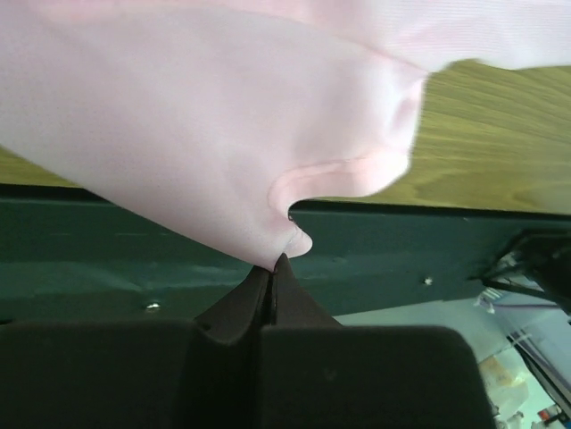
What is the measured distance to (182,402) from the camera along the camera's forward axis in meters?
0.035

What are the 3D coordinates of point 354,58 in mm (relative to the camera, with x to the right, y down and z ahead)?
(26, -62, 134)

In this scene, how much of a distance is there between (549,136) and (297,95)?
191mm

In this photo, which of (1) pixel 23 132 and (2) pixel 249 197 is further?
(2) pixel 249 197

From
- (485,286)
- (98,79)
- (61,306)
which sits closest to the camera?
(98,79)

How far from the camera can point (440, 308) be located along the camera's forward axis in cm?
40.9

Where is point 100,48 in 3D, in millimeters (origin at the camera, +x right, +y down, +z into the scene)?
(-58, -53, 108)

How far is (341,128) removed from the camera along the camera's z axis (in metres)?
0.153

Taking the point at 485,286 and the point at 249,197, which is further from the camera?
the point at 485,286

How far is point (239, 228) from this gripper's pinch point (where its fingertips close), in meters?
0.021

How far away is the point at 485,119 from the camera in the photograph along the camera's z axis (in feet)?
0.641

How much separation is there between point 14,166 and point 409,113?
15.9 centimetres

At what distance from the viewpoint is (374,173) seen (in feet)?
0.530

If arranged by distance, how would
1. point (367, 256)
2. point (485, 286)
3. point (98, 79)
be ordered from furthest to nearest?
point (485, 286), point (367, 256), point (98, 79)

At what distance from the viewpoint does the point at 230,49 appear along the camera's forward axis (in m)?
0.120

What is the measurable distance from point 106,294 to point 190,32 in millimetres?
145

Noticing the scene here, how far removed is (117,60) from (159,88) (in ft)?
0.049

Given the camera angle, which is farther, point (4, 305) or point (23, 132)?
point (4, 305)

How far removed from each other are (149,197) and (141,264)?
58 mm

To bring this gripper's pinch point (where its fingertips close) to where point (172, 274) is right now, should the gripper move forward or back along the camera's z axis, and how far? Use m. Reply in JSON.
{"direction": "forward", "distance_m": 0.049}

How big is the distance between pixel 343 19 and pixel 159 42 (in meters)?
0.063

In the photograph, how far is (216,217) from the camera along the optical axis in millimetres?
149

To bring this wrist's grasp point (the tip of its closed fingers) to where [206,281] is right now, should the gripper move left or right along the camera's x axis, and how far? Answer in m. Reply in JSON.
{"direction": "left", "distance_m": 0.043}

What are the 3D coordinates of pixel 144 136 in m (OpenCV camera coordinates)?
(-0.053, -0.030, 0.127)

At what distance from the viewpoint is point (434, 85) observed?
165 millimetres

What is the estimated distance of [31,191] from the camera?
13.7 cm

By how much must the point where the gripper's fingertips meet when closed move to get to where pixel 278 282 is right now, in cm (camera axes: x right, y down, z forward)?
(0.4, 0.1, -4.0)
